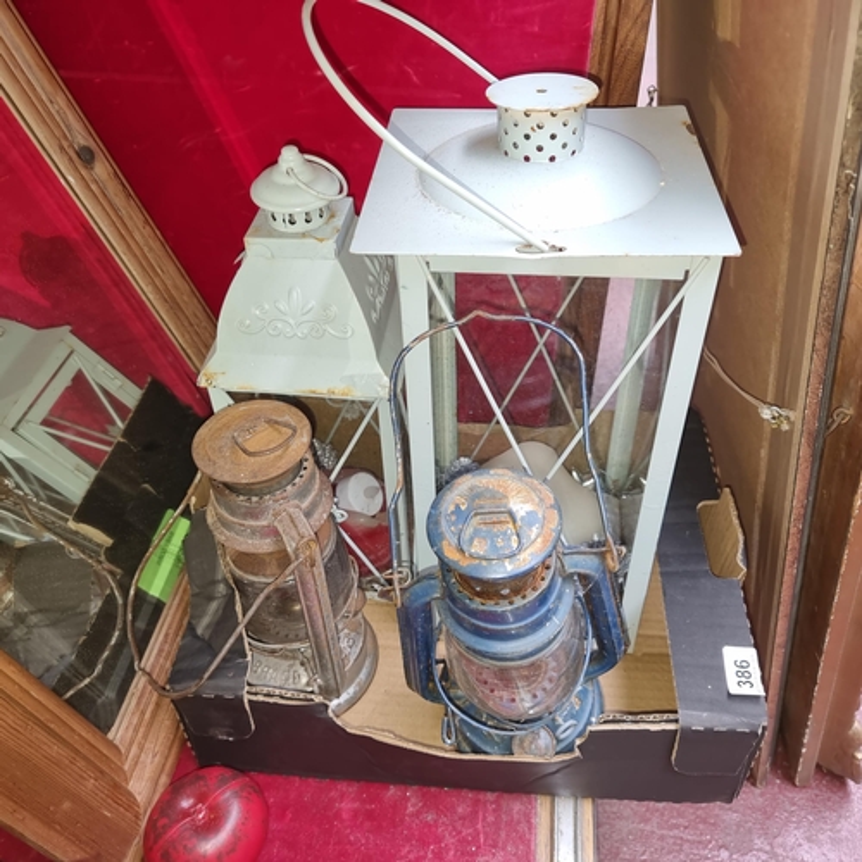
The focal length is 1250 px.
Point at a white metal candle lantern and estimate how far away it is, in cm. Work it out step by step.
Position in the image: (309, 309)
Endpoints: (288, 147), (354, 550)
Apparent size = sqrt((354 - 288)^2 + (550 - 147)^2) = 408 px
Actual size ≈ 27.4 cm
Distance = focal length * actual size / apparent size = 1250 * 27.4 / 408 = 83.9 cm
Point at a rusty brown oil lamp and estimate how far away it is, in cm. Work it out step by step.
Position in the image: (276, 540)
Endpoints: (238, 406), (335, 712)
Apparent size = sqrt((335 - 238)^2 + (712 - 406)^2) = 321 px
Actual size ≈ 21.6 cm
Distance = focal length * actual size / apparent size = 1250 * 21.6 / 321 = 84.1 cm
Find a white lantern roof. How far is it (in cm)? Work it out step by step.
Position in the image: (559, 199)
Endpoints: (369, 195), (721, 202)
Apparent size = sqrt((721 - 369)^2 + (202 - 195)^2) = 352 px
Actual size ≈ 21.5 cm
Distance = focal length * actual size / apparent size = 1250 * 21.5 / 352 = 76.3 cm
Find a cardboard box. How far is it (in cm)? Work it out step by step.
Position in the image: (616, 752)
Endpoints: (202, 762), (750, 643)
Apparent size = sqrt((750 - 202)^2 + (762 - 643)^2) = 561 px
Actual size ≈ 42.9 cm
Distance = focal length * actual size / apparent size = 1250 * 42.9 / 561 = 95.6 cm
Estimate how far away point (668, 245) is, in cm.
73.0
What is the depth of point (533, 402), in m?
1.120
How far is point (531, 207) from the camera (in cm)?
75.5
